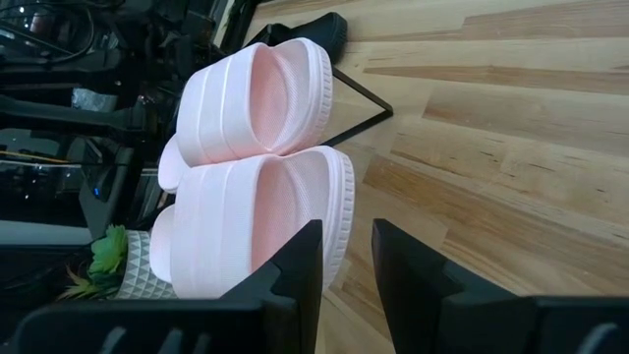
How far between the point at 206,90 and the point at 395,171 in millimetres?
214

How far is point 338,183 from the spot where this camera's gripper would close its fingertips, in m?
0.062

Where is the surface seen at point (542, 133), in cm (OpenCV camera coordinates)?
(18.4, -3.7, 26.2)

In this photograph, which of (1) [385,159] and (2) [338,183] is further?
(1) [385,159]

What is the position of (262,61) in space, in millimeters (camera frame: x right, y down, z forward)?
(-44, -88, 240)

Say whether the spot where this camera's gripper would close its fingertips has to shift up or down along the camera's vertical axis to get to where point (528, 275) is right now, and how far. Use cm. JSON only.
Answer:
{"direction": "down", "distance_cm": 5.8}

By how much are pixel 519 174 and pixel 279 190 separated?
205 mm

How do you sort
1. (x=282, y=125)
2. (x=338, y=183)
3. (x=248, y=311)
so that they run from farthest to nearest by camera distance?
(x=282, y=125), (x=338, y=183), (x=248, y=311)

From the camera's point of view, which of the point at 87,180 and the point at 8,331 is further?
the point at 87,180

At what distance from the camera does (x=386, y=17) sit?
42.4 cm

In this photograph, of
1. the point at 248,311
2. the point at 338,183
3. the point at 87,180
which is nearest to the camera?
the point at 248,311

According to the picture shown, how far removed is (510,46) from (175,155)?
0.352m

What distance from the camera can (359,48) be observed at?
0.447 meters

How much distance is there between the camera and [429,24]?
0.370 meters

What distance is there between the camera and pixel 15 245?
107.65 inches

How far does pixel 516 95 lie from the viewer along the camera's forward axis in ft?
0.929

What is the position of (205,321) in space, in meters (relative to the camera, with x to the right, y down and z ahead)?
(-0.013, 0.016, 0.035)

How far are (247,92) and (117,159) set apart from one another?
3.426 ft

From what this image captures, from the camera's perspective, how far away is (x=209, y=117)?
0.231 m

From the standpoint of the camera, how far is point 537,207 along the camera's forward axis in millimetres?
253

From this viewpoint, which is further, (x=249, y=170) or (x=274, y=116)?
(x=274, y=116)

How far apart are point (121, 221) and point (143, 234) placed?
52.6 cm

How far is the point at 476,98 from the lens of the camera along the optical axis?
1.015 ft

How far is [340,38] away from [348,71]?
5.2 cm

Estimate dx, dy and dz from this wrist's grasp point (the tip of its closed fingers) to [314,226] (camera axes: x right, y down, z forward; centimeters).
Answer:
(-1.2, -0.3, -1.1)

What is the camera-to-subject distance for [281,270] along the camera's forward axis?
0.068 meters

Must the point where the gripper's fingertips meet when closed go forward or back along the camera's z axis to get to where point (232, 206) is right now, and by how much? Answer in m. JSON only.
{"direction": "forward", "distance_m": 0.083}
